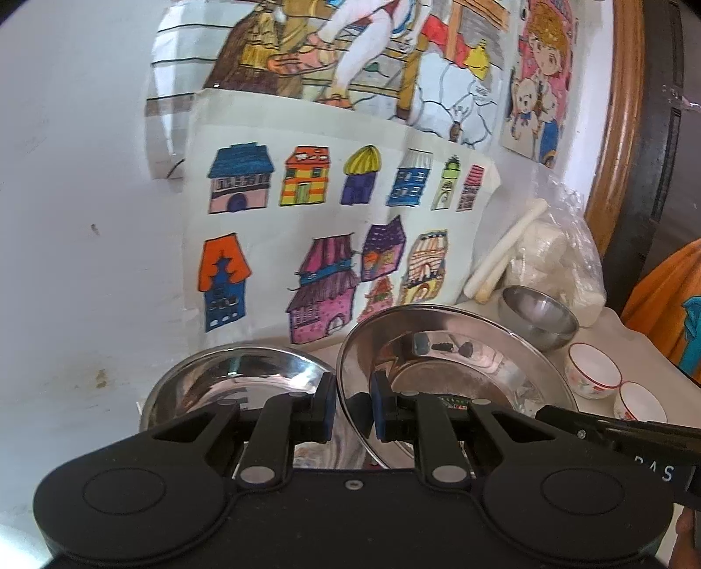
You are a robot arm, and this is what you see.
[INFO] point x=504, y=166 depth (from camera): 40.3 cm
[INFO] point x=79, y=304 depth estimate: 17.0 cm
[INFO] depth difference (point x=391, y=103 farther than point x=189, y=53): 11.1 cm
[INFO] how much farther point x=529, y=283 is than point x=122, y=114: 33.1 cm
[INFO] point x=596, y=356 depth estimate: 34.9 cm
